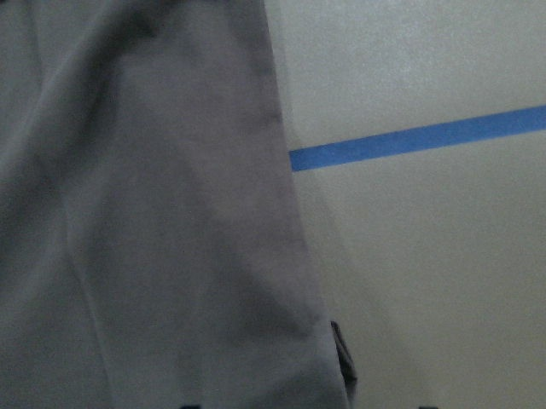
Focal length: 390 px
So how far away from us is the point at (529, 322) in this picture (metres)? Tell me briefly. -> It's about 0.16 m away.
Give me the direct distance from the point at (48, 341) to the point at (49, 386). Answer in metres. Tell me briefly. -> About 0.02 m, straight-line.
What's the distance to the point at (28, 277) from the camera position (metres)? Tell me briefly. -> Around 0.20 m.
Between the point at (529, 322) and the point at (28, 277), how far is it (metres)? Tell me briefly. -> Approximately 0.23 m.
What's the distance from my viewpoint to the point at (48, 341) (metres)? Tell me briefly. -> It's 0.20 m away.
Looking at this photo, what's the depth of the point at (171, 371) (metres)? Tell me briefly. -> Maybe 0.18 m.
